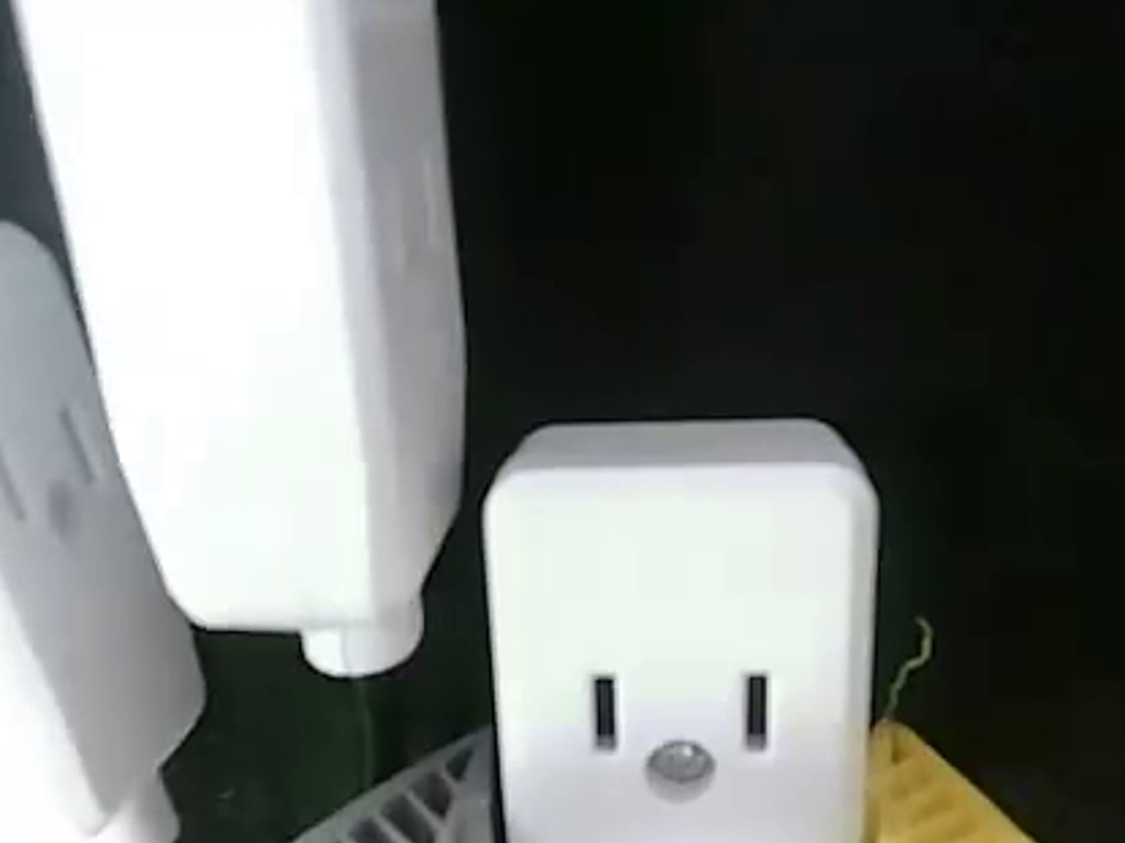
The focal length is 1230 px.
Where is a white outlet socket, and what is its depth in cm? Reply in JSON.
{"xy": [677, 648], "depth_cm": 10.5}
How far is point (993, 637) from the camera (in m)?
0.132
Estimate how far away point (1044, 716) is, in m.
0.135
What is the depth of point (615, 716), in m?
0.110
